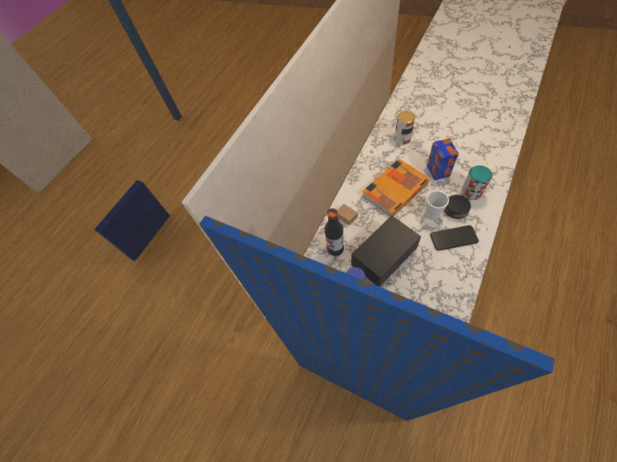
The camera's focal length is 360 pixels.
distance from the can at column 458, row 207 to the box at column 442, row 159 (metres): 0.2
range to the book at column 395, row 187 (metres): 1.3
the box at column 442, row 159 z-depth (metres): 1.3
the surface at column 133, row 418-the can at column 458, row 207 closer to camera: can at column 458, row 207
